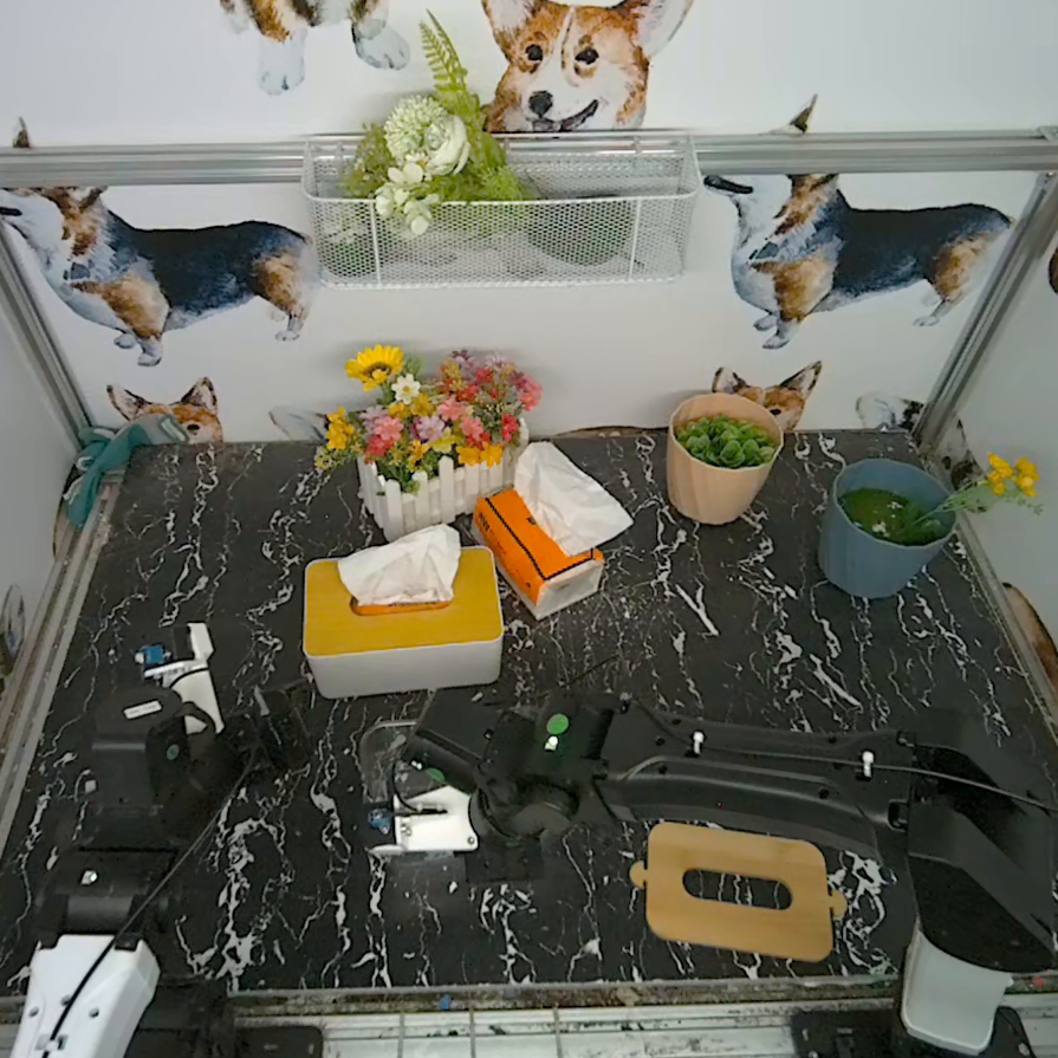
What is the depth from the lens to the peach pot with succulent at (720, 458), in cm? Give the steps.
Edges: (667, 458), (774, 458)
True size ≈ 12.5 cm
Size in pixels = 774 − 667 = 107 px
Focal length ≈ 880 px
Depth = focal length × true size / size in pixels = 880 × 12.5 / 107 = 102.8 cm
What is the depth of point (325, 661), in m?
0.926
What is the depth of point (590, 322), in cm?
113.6
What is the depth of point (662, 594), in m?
1.075
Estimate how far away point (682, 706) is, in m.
0.978
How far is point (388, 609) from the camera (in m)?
0.962
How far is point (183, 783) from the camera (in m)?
0.620
